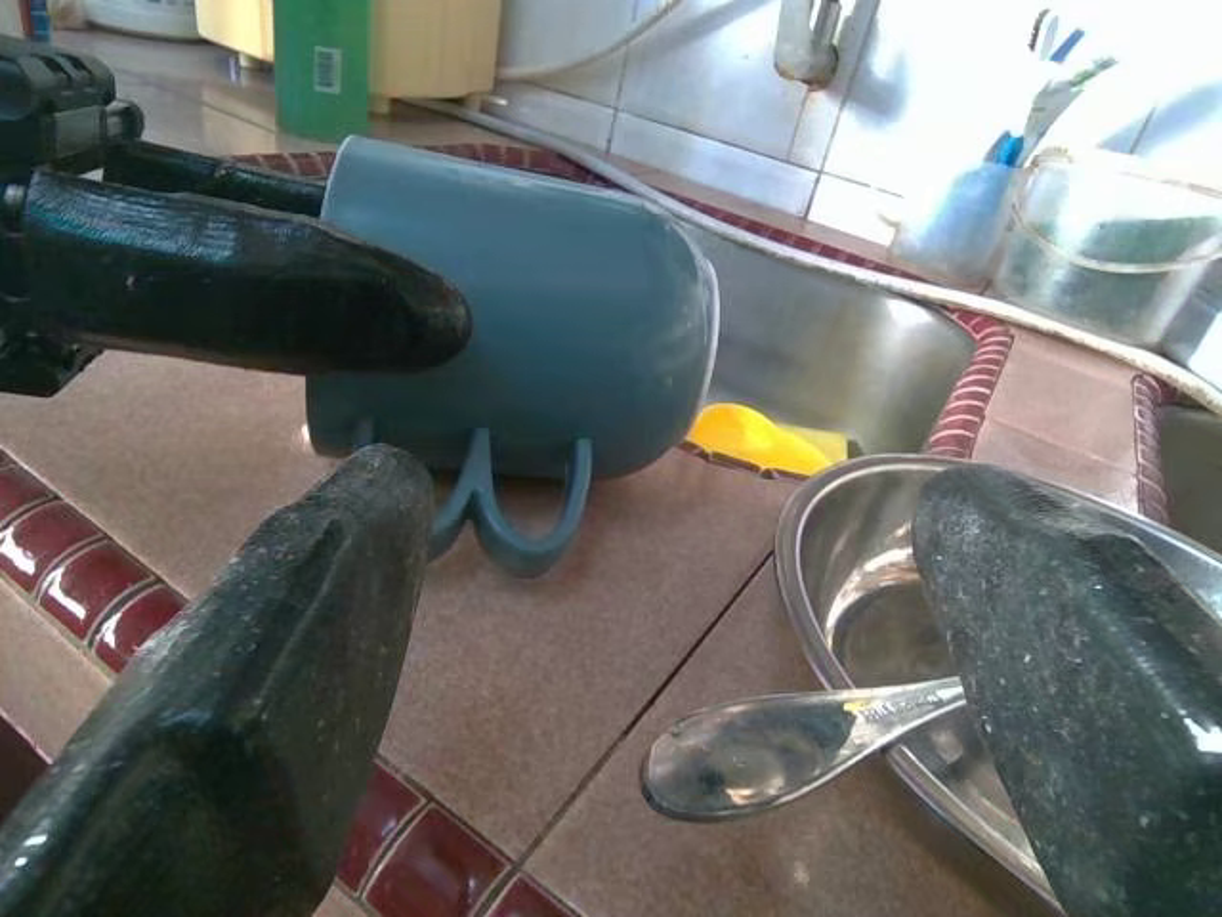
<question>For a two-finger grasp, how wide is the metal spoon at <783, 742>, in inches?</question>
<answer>0.5 inches</answer>
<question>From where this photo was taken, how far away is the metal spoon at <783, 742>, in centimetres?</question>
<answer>10.8 centimetres</answer>
